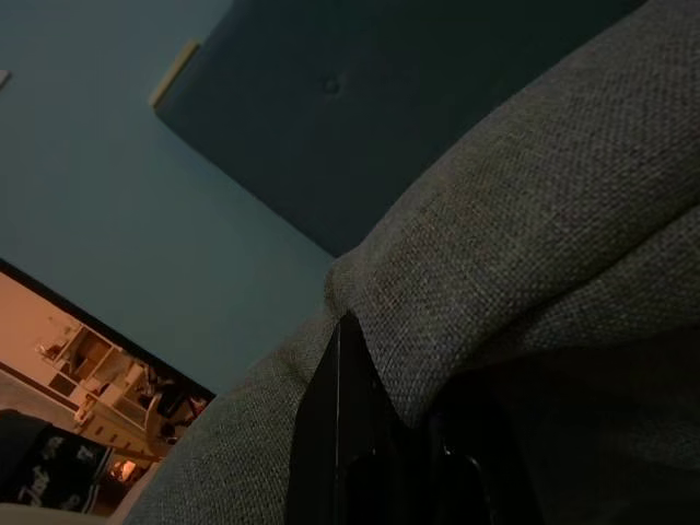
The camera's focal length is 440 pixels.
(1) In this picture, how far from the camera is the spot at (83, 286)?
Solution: 84.1 cm
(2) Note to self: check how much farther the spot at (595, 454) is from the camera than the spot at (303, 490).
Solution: 3.1 cm
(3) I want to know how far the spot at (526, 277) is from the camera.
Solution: 6.2 cm
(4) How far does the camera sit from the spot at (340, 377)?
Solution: 7.4 cm
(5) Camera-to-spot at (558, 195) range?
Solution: 6.4 cm
